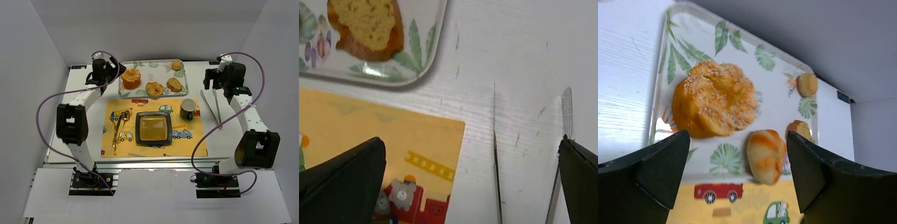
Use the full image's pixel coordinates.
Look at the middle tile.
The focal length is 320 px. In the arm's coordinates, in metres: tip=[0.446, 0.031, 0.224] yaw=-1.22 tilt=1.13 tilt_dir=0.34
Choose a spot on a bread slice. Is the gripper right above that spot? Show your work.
Bread slice: pixel (367, 12)
Spot straight below the gripper: (474, 171)
Gap right in the image ≈ -0.120 m
Gap up in the image ≈ 0.169 m
Image right, in the arm's axes = (cos(yaw), sin(yaw)) = (cos(-1.22), sin(-1.22)) = (0.344, -0.939)
Image up, in the arm's axes = (-sin(yaw), cos(yaw)) = (0.939, 0.344)
Move = gap right × image right + gap up × image up = -0.120 × (0.344, -0.939) + 0.169 × (0.939, 0.344) = (0.117, 0.171) m
New position = tip + move = (0.446, 0.031) + (0.117, 0.171) = (0.563, 0.202) m
Distance to move = √(0.117² + 0.171²) = 0.207 m
Lined up (within 0.02 m)? 0.207 ≥ 0.02, so no
